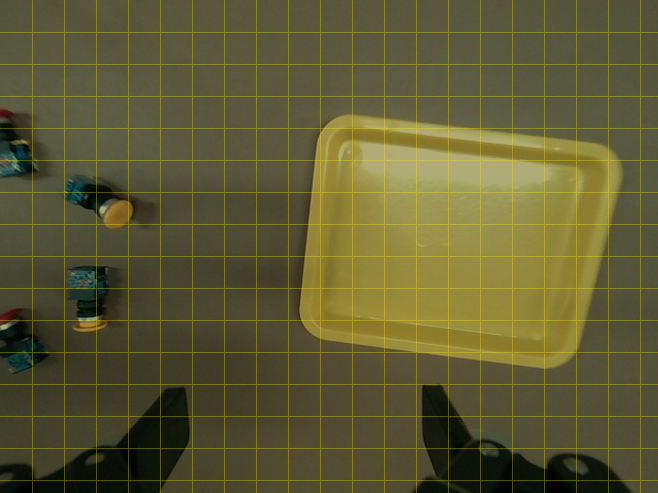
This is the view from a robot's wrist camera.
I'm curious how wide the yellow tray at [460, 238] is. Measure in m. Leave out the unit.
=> 0.335
